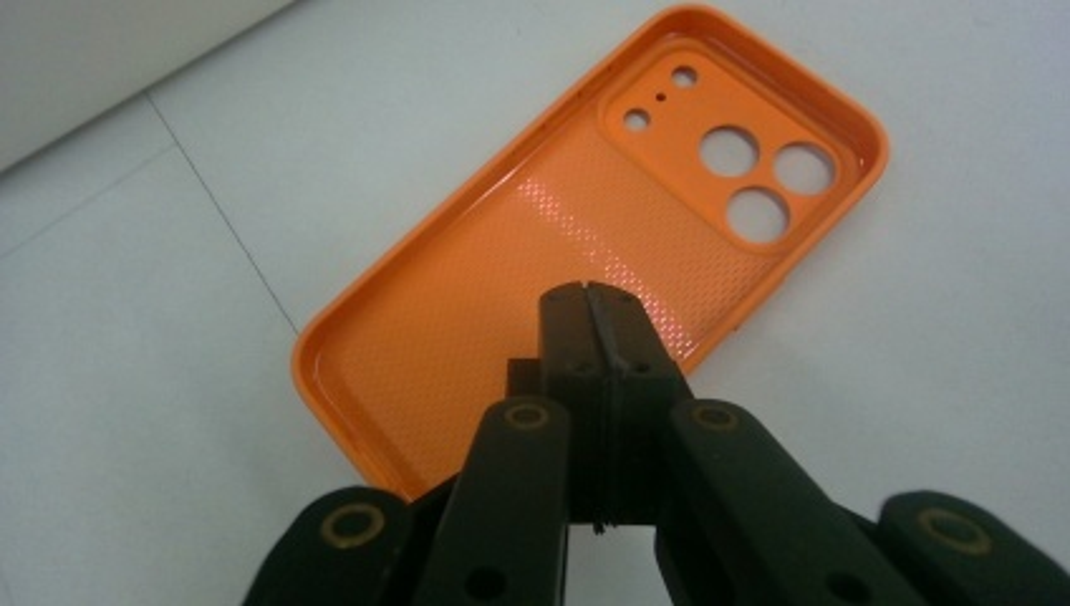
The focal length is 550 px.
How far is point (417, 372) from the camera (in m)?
0.14
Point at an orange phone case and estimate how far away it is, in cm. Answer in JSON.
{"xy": [596, 203], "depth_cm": 15.1}
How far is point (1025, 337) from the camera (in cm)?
13.3
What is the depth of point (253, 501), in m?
0.14
